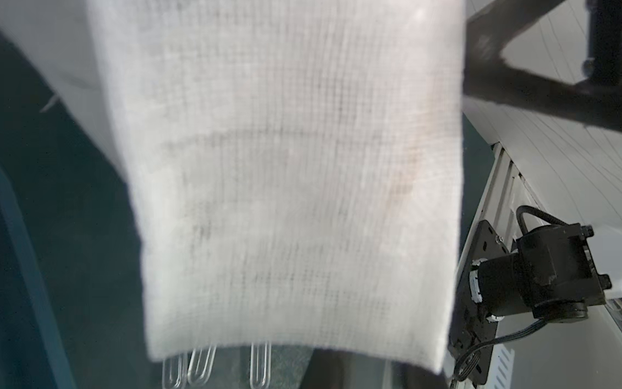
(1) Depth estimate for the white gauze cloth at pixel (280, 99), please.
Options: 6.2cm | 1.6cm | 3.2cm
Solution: 6.2cm
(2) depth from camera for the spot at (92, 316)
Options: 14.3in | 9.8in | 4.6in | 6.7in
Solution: 9.8in
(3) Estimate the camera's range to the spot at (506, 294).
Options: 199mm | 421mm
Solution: 421mm
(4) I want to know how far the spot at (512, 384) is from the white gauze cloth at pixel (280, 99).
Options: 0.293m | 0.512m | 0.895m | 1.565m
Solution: 0.512m
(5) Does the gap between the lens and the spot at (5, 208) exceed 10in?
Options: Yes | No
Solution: No
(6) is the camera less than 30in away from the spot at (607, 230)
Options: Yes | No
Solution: Yes
